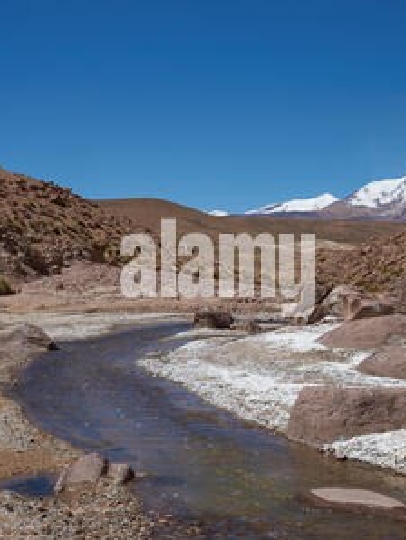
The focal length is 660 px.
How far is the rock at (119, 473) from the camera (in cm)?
764.6
